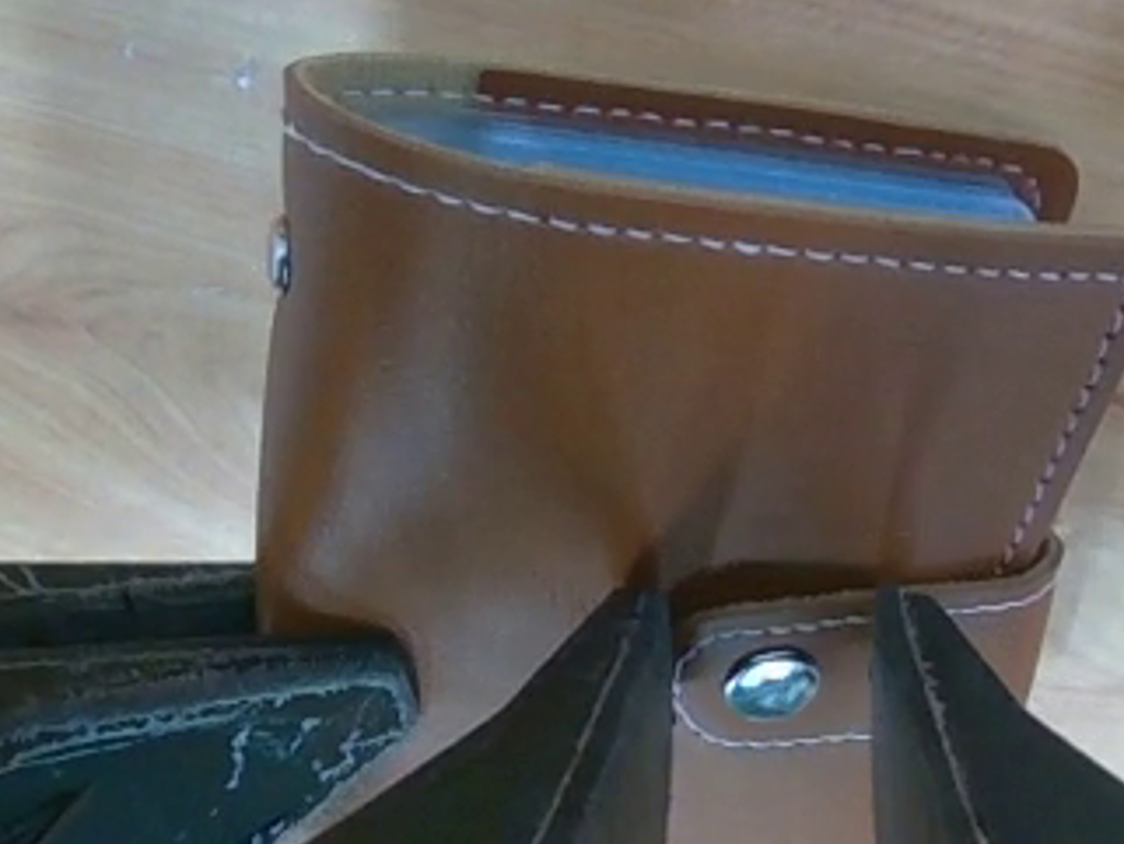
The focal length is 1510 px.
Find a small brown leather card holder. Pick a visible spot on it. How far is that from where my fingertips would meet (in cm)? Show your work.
Where the fingertips would meet: at (708, 633), depth ≈ 14.9 cm
Small brown leather card holder: at (705, 337), depth ≈ 12.9 cm
Ahead = object depth − fingertip depth = 12.9 − 14.9 = -2.0 cm
Right of the fingertips ≈ 0.1 cm
Down from the fingertips ≈ -2.8 cm
Distance = √(ahead² + right² + down²) = √((-2.0)² + 0.1² + (-2.8)²) = 3.4 cm
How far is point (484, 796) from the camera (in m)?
0.091
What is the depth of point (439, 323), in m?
0.126
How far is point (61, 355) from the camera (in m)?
0.189
